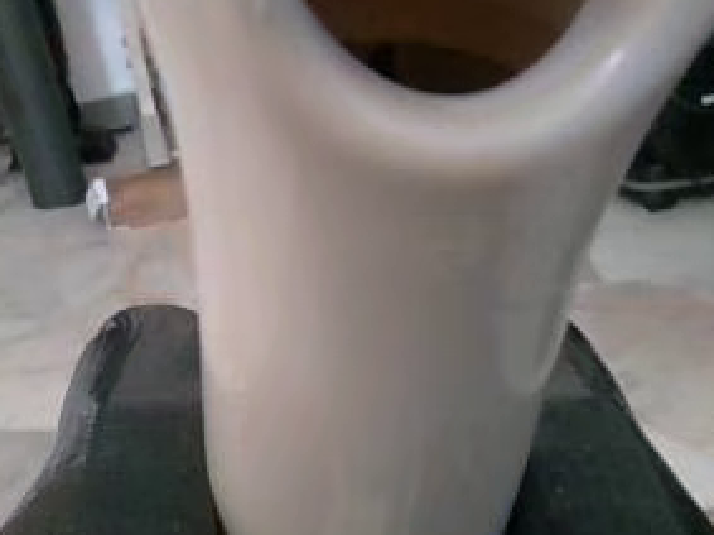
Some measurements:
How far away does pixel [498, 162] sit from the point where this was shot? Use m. 0.064m from the camera.
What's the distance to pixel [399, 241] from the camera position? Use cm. Somewhere near 6.3cm.
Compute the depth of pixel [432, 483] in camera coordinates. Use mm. Around 61mm.
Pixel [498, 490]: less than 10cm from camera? Yep
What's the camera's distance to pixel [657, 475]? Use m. Close to 0.075m.
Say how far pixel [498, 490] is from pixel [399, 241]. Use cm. Somewhere around 1.7cm.
